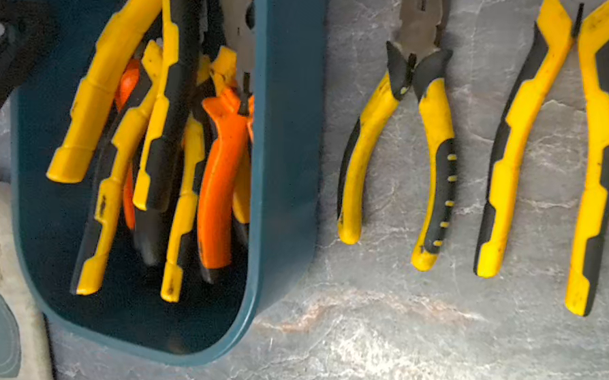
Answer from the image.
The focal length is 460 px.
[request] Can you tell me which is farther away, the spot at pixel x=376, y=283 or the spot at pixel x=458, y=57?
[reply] the spot at pixel x=376, y=283
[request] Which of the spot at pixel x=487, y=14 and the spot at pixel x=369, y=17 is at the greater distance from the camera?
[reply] the spot at pixel x=369, y=17
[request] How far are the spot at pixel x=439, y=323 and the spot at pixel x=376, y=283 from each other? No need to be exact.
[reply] 4 cm
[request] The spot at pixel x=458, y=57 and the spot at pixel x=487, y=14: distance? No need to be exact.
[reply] 2 cm
